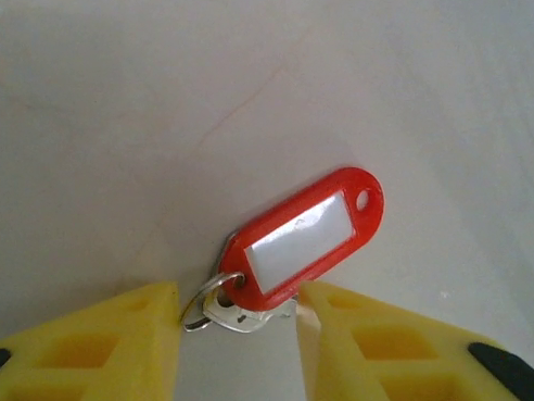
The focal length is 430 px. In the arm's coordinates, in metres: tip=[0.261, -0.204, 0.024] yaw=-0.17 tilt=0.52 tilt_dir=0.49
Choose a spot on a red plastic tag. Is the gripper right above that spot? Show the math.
Red plastic tag: pixel (309, 236)
Going straight down, the gripper lands at: (229, 292)
Error right in the image ≈ 0.021 m
Error up in the image ≈ 0.011 m
Image right, in the arm's axes = (cos(yaw), sin(yaw)) = (cos(-0.17), sin(-0.17)) = (0.986, -0.169)
Image up, in the arm's axes = (-sin(yaw), cos(yaw)) = (0.169, 0.986)
Move = error right × image right + error up × image up = 0.021 × (0.986, -0.169) + 0.011 × (0.169, 0.986) = (0.023, 0.007) m
New position = tip + move = (0.261, -0.204) + (0.023, 0.007) = (0.284, -0.197) m
Length of the move = √(0.023² + 0.007²) = 0.024 m
Lined up (within 0.02 m)? 0.024 ≥ 0.02, so no
